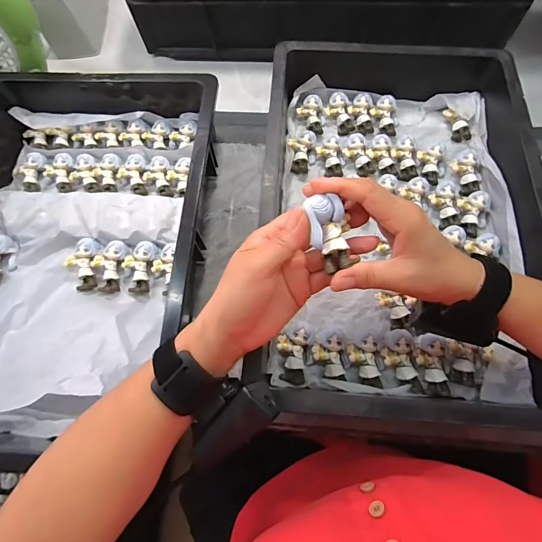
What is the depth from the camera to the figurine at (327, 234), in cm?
27.2
